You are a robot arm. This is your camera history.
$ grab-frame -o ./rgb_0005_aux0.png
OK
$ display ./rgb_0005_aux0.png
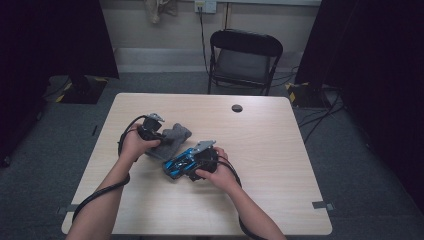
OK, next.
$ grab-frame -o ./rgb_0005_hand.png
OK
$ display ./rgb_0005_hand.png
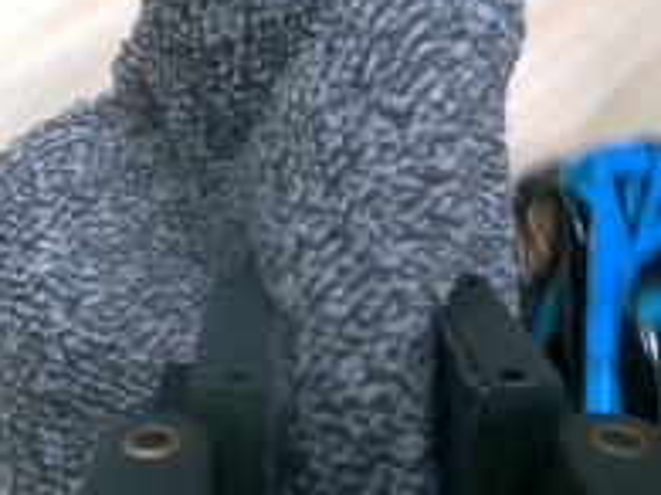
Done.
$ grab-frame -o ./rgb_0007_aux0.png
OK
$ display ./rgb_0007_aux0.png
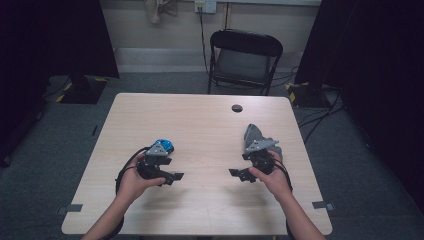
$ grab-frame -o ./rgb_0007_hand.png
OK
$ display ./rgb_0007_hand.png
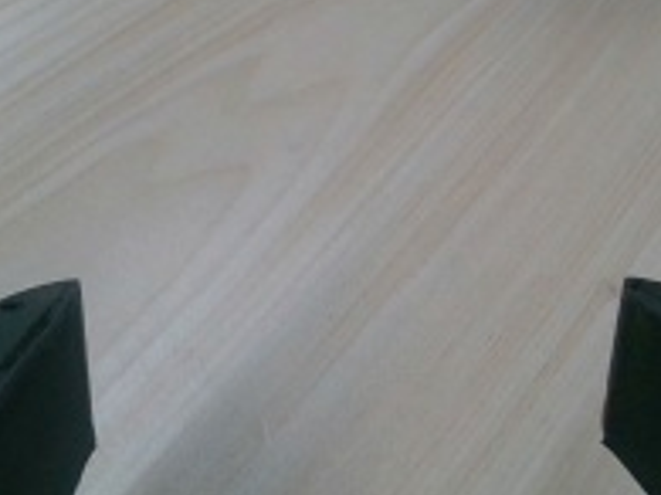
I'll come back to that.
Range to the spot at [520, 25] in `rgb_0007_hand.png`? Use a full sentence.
The camera is separated from the spot at [520, 25] in `rgb_0007_hand.png` by 9.1 inches.
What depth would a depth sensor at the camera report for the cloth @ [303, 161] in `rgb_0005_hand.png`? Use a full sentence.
The camera is separated from the cloth @ [303, 161] in `rgb_0005_hand.png` by 3.3 inches.
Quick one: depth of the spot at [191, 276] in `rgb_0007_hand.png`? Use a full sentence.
Relative to the camera, the spot at [191, 276] in `rgb_0007_hand.png` sits at a depth of 6.4 inches.
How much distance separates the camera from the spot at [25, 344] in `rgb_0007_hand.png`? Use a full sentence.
The spot at [25, 344] in `rgb_0007_hand.png` is at a depth of 3.0 inches.
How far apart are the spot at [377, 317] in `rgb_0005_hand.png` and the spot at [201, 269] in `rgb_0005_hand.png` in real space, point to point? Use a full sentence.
The direct distance between the spot at [377, 317] in `rgb_0005_hand.png` and the spot at [201, 269] in `rgb_0005_hand.png` works out to 1.2 inches.
